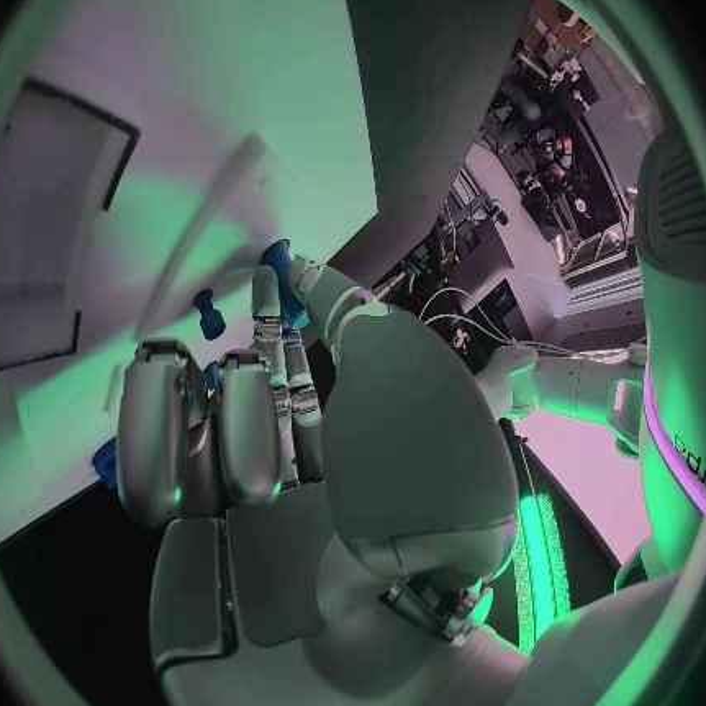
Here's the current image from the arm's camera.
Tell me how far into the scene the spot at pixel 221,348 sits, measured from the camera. 7.3 inches, roughly.
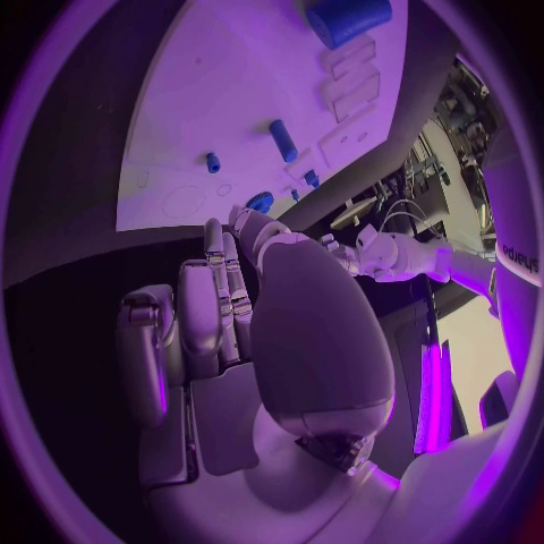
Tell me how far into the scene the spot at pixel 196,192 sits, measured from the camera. 7.5 inches, roughly.
